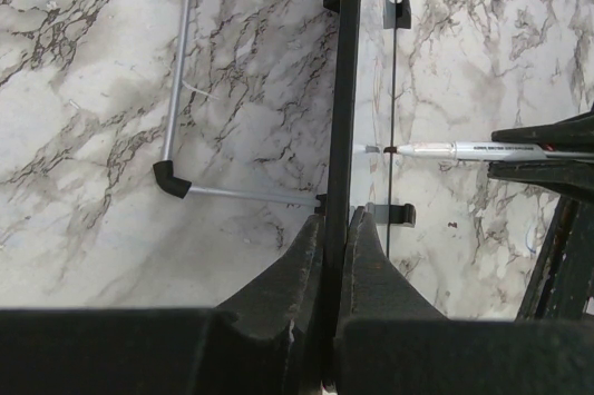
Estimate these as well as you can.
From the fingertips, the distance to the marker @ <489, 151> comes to 118 millimeters.
